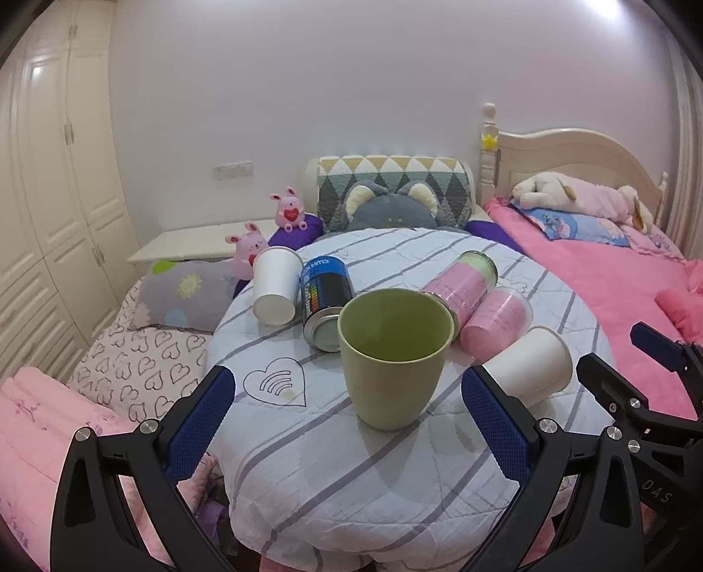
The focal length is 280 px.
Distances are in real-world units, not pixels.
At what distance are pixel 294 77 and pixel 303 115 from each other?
0.210m

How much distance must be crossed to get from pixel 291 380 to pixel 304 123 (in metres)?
1.249

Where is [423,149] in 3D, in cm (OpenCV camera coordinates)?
(34.7, -65.0, 116.4)

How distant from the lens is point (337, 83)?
3.333ft

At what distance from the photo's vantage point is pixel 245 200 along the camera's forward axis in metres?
1.380

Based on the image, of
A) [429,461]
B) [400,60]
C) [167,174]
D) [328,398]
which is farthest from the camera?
[167,174]

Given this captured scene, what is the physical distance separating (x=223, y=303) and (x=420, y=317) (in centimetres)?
90.3

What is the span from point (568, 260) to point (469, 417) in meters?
0.859

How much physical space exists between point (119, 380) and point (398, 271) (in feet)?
3.453

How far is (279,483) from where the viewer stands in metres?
0.172

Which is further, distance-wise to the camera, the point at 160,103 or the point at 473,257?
the point at 160,103

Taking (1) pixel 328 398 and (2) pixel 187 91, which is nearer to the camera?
(1) pixel 328 398

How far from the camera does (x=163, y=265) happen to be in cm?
108.1

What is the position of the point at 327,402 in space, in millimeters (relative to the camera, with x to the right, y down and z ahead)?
(-22, 107, 237)

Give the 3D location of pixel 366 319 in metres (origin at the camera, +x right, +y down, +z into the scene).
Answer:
(0.012, 0.026, 0.212)

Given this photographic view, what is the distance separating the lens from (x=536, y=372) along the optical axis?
0.180m

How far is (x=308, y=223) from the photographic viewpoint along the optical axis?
1.050 meters

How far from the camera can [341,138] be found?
3.838ft

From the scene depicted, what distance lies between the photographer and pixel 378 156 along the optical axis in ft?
3.808

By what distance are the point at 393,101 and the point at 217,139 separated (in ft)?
3.016

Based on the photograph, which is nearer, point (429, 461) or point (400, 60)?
point (429, 461)

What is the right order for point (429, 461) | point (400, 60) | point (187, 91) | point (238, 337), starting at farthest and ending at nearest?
point (187, 91)
point (400, 60)
point (238, 337)
point (429, 461)

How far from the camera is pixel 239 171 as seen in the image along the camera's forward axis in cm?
128.9
